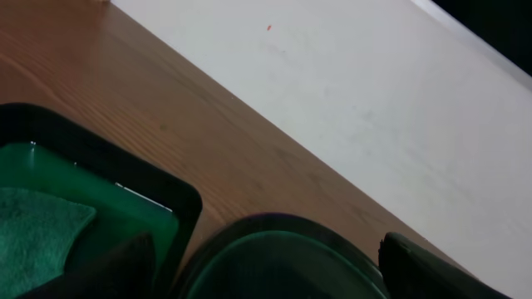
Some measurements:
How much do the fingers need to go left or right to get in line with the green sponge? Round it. left by 16 cm
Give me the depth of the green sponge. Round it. about 19 cm
